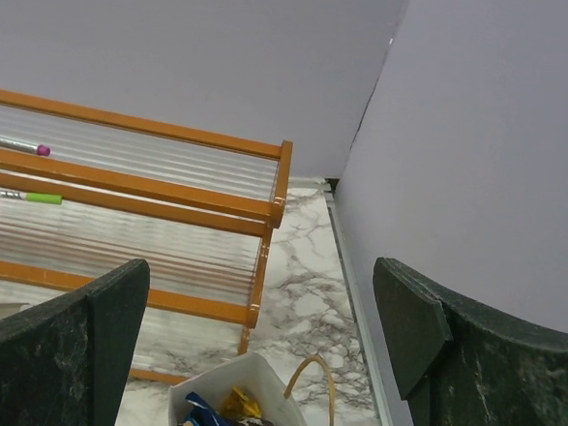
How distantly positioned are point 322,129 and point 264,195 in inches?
16.49

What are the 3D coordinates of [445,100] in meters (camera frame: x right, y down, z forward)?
(0.206, -0.144, 0.488)

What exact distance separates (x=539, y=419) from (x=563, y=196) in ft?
1.088

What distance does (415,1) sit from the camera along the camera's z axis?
1.840ft

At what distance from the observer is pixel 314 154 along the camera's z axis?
79.8 cm

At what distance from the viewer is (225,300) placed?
59.9cm

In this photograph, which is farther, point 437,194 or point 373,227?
point 373,227

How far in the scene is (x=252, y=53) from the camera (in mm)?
623

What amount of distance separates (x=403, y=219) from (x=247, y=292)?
27.1cm

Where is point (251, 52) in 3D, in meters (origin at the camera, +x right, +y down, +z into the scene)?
(-0.054, -0.261, 0.622)

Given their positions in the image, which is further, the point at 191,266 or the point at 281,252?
the point at 281,252

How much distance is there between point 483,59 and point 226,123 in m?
0.443

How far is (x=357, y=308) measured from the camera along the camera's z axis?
0.641 metres

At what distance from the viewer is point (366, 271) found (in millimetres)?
696

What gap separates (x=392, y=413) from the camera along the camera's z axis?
537 millimetres

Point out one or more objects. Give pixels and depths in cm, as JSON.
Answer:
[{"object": "blue wrapper", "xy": [211, 424], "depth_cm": 33.4}]

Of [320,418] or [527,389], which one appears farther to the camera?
[320,418]

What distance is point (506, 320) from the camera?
0.279 ft
